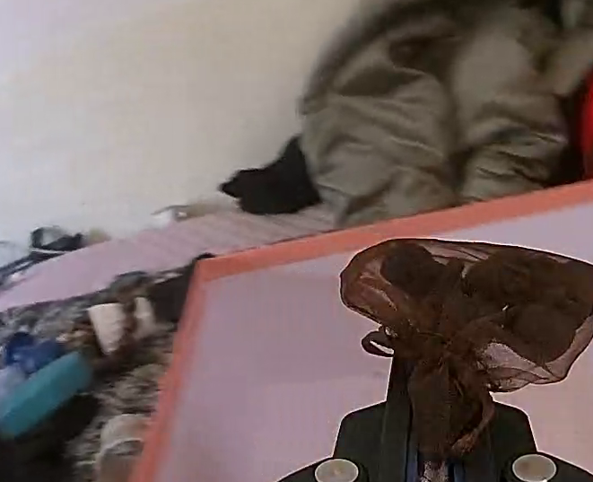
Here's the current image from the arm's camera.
<question>How far from the camera would you say point <490, 142> is? Use cm. A rough figure will do.</question>
<answer>49 centimetres</answer>
<question>Along the viewing direction, how far away is point <93, 10>? Use cm. A rough figure will do.</question>
<answer>80 centimetres</answer>
<question>closer one? point <119, 341> / point <207, 377></question>
<answer>Point <207, 377></answer>
<question>Give me the depth of point <30, 31>. Use cm. A rough figure will do.</question>
<answer>82 centimetres</answer>
<question>How far is point <206, 276> from me, looking through this camera? Use cm. A rough figure will do.</question>
<answer>39 centimetres</answer>
<question>Quick check: how far is point <30, 31> from point <490, 142>? Use cm. A rough figure will do.</question>
<answer>78 centimetres</answer>
<question>Estimate depth: point <193, 350>. Use cm. A rough figure will do.</question>
<answer>34 centimetres</answer>
<question>How much is the distance from point <193, 350> to point <119, 341>? Use cm. A rough figure will do.</question>
<answer>24 centimetres</answer>
